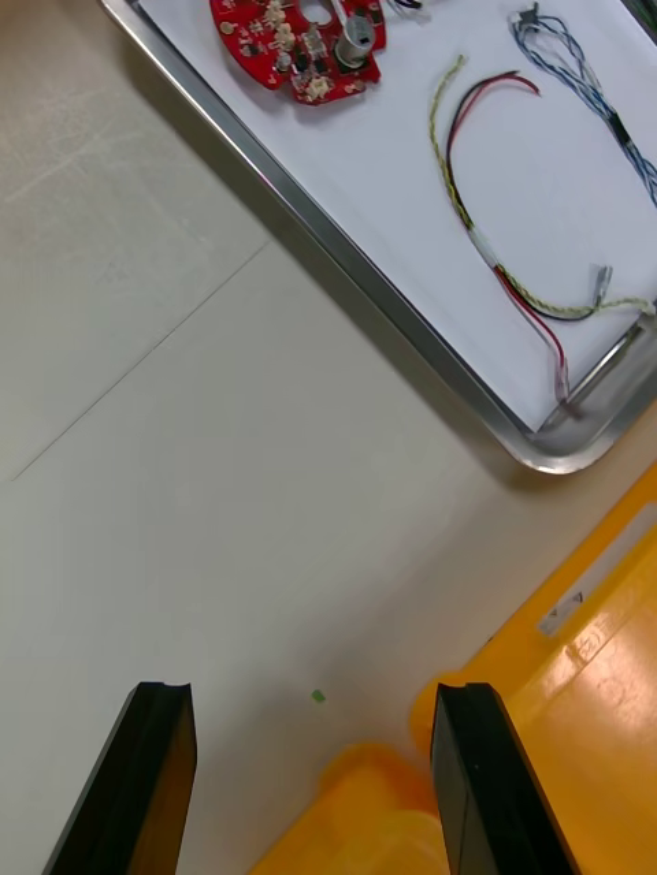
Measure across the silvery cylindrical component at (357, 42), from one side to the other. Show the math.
Real size ≈ 1.6 cm
Opposite edges: (341, 35), (371, 48)
Size in the image = √((371 - 341)² + (48 - 35)²) = 33 px
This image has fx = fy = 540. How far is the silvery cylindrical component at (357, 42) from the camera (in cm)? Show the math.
Distance = focal length × real size / size in the image = 540 × 1.6 / 33 = 26.2 cm
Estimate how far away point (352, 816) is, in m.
0.251
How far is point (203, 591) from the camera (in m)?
0.275
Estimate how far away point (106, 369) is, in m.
0.265
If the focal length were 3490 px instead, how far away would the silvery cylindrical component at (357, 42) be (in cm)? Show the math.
Distance = focal length × real size / size in the image = 3490 × 1.6 / 33 = 169.2 cm
